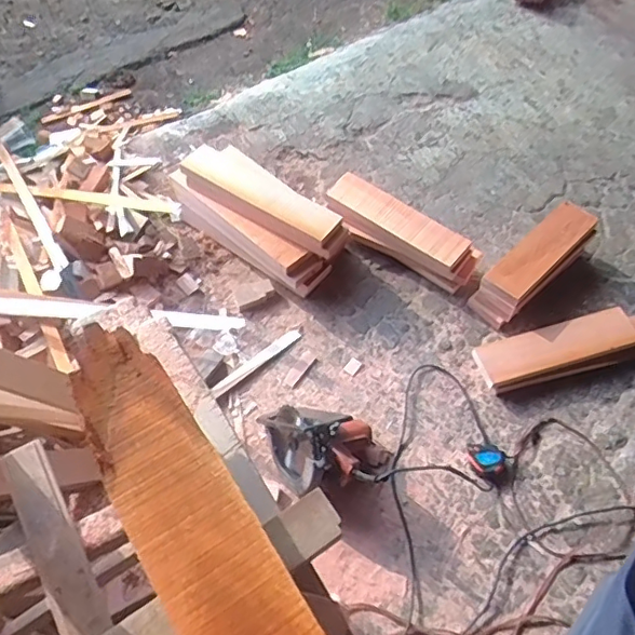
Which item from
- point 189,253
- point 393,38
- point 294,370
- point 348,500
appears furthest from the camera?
point 393,38

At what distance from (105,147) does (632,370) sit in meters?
1.716

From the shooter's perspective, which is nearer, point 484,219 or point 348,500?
point 348,500

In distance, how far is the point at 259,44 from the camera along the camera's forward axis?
2384 millimetres

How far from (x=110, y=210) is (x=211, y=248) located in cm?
29.1

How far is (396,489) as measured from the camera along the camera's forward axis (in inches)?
55.41

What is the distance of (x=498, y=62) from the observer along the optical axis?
220.1cm

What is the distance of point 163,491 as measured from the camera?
2.049 feet

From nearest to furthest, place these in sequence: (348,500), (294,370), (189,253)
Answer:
(348,500) → (294,370) → (189,253)

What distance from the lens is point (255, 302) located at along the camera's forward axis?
1.655 metres

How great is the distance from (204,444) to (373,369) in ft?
3.173

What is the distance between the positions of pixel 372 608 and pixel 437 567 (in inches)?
6.70

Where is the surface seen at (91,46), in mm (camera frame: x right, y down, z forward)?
(-894, -1069, 2386)

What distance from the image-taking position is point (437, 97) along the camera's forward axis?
2.115 metres

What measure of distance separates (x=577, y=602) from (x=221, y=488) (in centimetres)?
102.4

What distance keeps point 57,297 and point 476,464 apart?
3.589 feet

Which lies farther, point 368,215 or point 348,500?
point 368,215

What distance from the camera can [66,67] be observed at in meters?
2.307

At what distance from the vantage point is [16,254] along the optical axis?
5.253 ft

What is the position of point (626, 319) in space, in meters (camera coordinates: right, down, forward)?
(0.834, 0.004, 1.628)

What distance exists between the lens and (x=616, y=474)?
4.714ft

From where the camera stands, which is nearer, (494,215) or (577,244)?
(577,244)

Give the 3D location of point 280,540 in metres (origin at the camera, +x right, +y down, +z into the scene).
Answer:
(-0.041, 0.245, 0.664)
